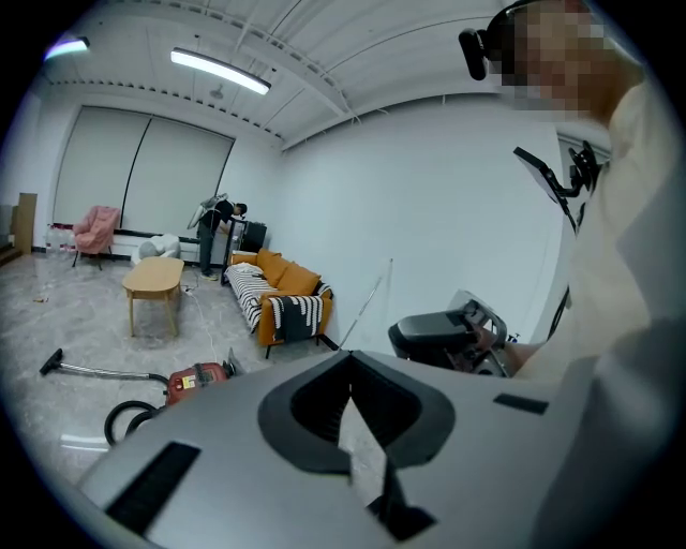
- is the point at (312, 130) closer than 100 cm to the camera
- No.
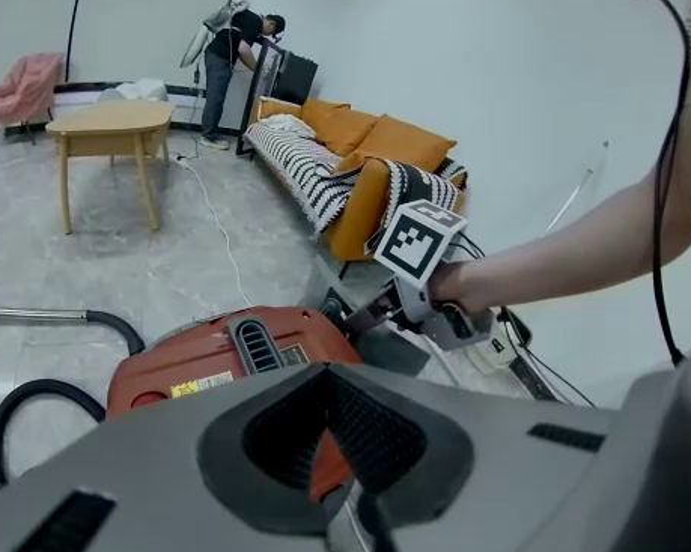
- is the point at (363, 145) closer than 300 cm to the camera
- Yes.
